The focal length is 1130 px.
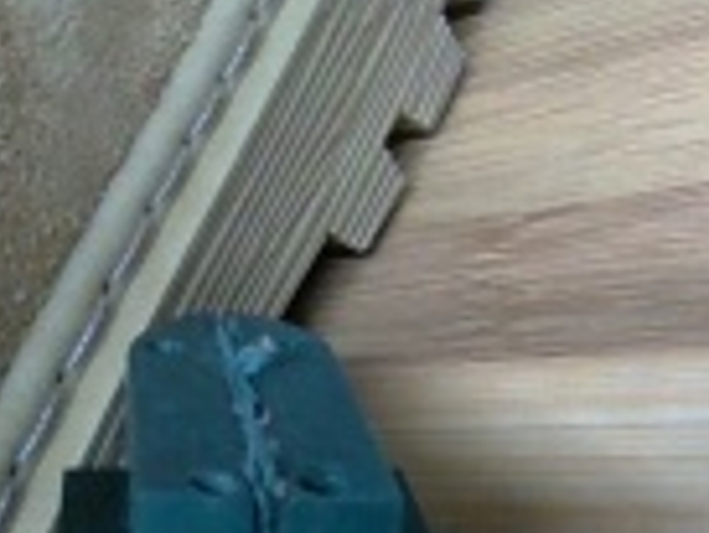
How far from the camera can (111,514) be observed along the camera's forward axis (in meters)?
0.087

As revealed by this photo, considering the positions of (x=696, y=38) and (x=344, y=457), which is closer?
(x=344, y=457)

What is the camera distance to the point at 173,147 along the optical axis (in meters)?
0.121

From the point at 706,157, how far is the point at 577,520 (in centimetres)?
4.1

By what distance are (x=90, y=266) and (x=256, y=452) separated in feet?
0.138

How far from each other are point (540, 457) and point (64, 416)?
0.155 ft

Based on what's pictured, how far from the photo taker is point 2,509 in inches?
4.28

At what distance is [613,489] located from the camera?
0.103 m

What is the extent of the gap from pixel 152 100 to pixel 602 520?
0.060 metres

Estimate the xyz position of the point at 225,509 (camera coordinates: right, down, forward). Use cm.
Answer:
(-0.9, 1.7, 7.7)

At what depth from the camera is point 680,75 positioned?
131 mm

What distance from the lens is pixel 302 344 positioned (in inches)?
4.12

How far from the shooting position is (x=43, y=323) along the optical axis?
0.373 ft

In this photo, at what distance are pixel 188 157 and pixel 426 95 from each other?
0.030 meters

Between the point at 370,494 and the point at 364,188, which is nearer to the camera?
the point at 370,494

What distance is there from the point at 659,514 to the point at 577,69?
58 mm

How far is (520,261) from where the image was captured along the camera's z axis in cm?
12.6

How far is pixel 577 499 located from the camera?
0.105 m

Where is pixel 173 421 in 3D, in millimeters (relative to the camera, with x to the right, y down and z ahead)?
(-14, 12, 87)

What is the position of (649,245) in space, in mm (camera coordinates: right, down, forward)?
(28, -2, 119)

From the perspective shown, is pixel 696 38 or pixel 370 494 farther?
pixel 696 38
